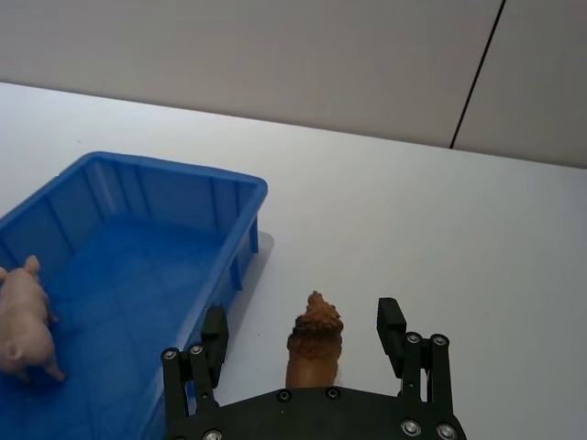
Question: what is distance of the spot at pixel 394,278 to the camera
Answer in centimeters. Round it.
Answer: Roughly 33 centimeters.

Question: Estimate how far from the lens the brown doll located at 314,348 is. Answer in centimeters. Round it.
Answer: Roughly 21 centimeters.

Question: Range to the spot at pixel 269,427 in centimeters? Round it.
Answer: Roughly 10 centimeters.

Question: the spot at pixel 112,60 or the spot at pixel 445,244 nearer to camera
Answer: The spot at pixel 445,244.

